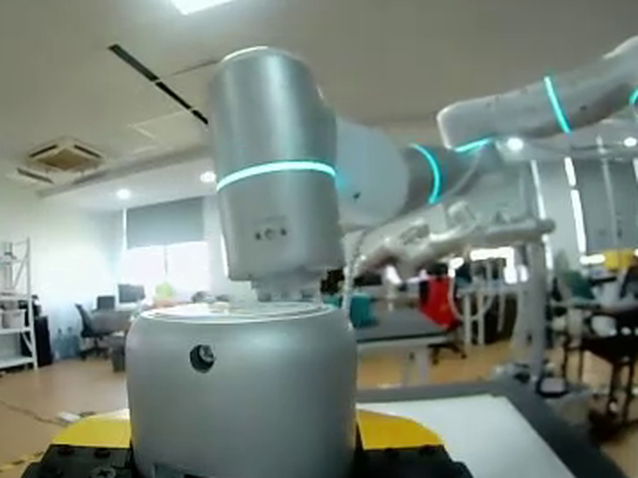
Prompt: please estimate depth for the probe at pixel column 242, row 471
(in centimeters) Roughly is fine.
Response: It's about 6 cm away.

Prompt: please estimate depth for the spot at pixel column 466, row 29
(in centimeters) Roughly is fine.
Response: It's about 231 cm away.

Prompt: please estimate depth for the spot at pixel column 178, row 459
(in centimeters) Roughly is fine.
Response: It's about 6 cm away.

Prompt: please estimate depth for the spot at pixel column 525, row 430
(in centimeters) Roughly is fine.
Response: It's about 43 cm away.

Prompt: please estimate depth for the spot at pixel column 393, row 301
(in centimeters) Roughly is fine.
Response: It's about 452 cm away.

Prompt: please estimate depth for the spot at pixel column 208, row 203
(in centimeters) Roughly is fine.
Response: It's about 506 cm away.

